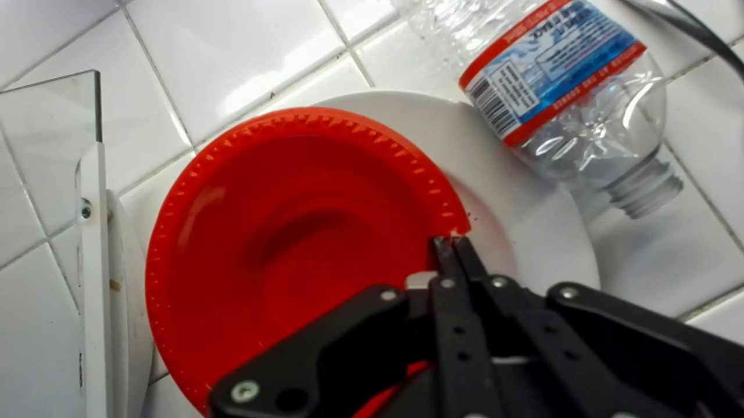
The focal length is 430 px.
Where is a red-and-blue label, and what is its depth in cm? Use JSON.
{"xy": [549, 69], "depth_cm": 17.5}
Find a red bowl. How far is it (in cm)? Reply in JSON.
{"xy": [302, 244], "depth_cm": 22.9}
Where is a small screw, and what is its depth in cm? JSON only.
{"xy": [86, 213], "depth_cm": 22.9}
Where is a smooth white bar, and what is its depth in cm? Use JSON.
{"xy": [96, 278], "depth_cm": 22.0}
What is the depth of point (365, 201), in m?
0.22
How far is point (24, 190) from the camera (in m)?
0.28
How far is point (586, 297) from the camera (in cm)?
11.7
